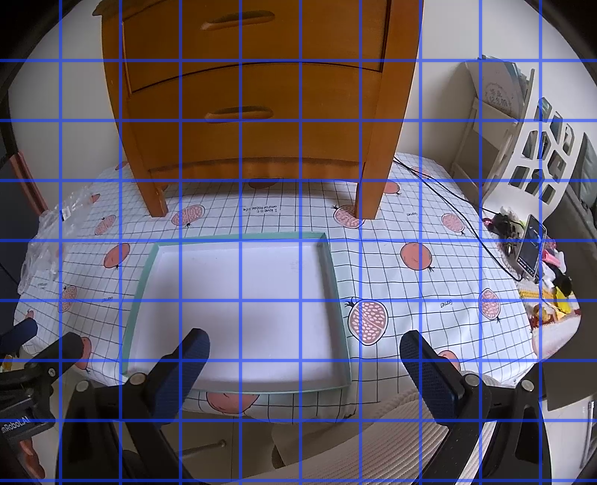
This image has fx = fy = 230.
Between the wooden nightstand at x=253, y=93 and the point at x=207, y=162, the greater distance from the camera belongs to the point at x=207, y=162.
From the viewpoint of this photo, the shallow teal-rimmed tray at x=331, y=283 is 32.5 cm away.
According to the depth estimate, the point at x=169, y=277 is 32.1 cm from the camera.
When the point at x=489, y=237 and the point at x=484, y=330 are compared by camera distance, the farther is the point at x=489, y=237.
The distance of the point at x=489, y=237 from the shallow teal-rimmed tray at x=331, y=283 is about 43.6 cm.
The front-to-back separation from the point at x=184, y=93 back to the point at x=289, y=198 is 22.6 cm.
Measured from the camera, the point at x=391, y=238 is 39.4 cm away.
